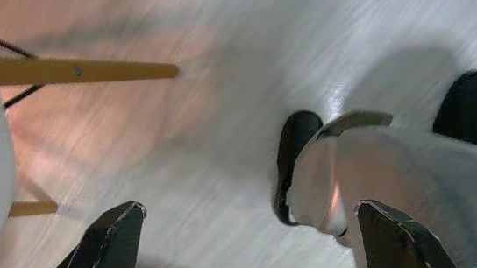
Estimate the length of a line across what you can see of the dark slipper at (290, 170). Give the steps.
True size ≈ 18.9 cm
Edge pixels: (278, 217), (306, 112)
Size in pixels = sqrt((306 - 278)^2 + (217 - 112)^2) = 109 px
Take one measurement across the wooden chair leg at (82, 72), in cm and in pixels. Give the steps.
True size ≈ 2.4 cm
Edge pixels: (82, 82), (83, 60)
Size in pixels = sqrt((83 - 82)^2 + (82 - 60)^2) = 22 px
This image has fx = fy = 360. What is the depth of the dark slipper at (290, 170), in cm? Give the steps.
Depth = focal length * true size / size in pixels = 360 * 18.9 / 109 = 62.4 cm
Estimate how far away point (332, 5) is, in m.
0.550
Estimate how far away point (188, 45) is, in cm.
58.6
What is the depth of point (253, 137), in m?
0.615
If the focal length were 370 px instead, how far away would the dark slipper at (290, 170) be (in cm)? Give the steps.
Depth = focal length * true size / size in pixels = 370 * 18.9 / 109 = 64.2 cm
